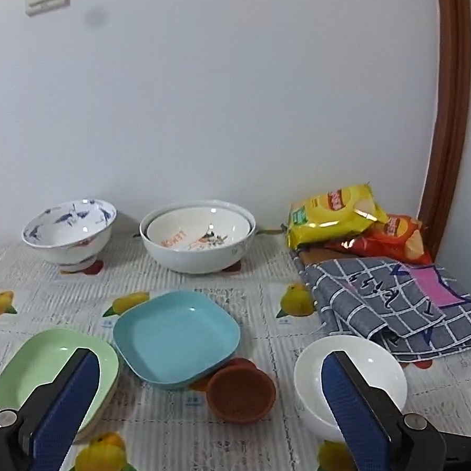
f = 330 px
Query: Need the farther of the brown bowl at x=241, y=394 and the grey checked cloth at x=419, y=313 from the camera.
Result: grey checked cloth
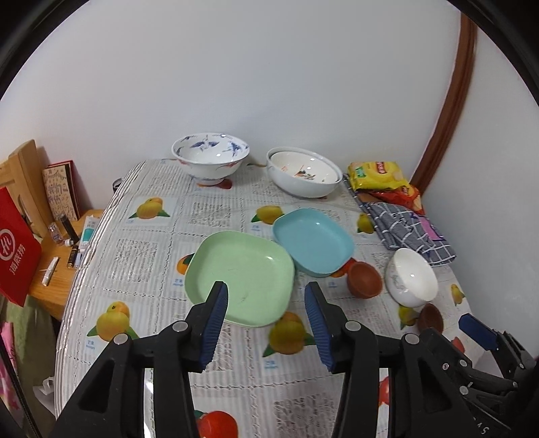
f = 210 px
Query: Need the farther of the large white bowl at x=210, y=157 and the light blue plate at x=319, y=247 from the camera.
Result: large white bowl
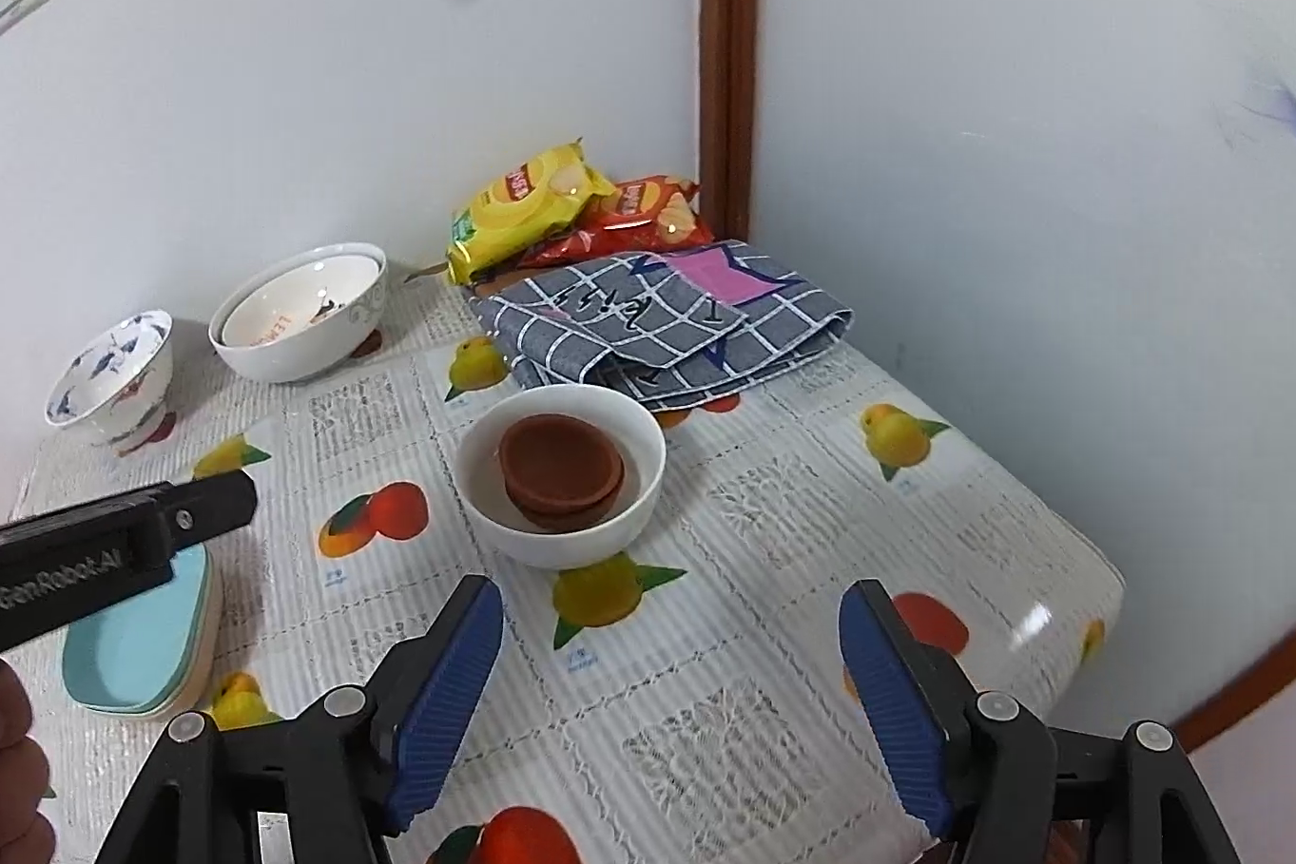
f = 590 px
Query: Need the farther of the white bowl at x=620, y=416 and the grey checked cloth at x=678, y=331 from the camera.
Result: grey checked cloth
